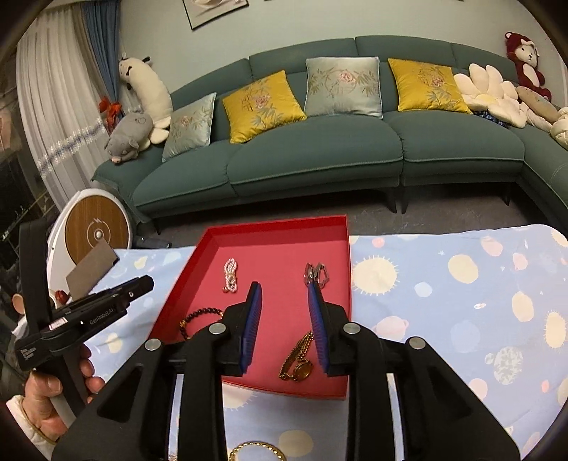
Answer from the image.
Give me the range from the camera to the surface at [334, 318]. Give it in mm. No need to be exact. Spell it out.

eighty-six millimetres

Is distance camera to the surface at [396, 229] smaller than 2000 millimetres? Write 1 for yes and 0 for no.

1

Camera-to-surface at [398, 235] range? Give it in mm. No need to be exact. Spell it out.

three hundred twelve millimetres

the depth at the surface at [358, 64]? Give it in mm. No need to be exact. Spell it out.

eight hundred sixty millimetres

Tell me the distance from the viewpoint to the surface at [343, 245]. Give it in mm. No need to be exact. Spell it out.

three hundred thirty millimetres

